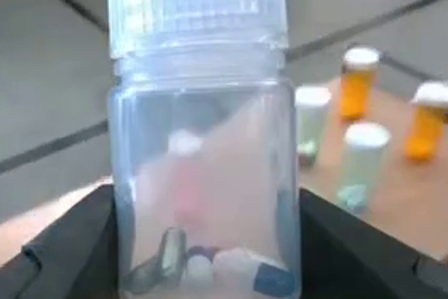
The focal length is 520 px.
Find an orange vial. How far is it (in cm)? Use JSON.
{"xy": [434, 101], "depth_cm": 37.8}
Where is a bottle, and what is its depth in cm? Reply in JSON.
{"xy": [202, 123], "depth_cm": 8.6}
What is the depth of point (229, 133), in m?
0.086
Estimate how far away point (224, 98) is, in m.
0.086
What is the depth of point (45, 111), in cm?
225.1
